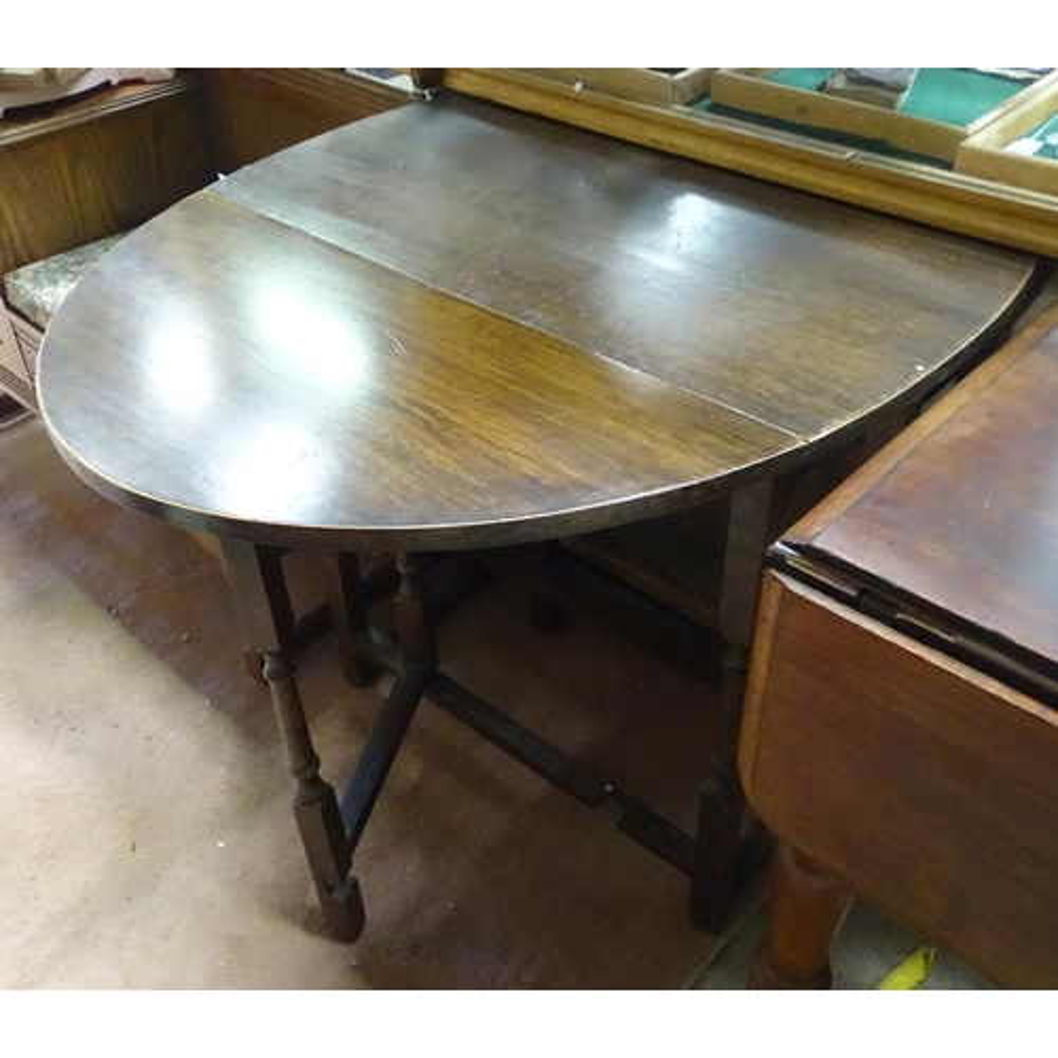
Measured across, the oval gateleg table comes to 0.9 metres.
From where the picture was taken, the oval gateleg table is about 1.6 metres away.
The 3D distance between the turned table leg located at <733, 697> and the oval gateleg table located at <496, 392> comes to 0.4 metres.
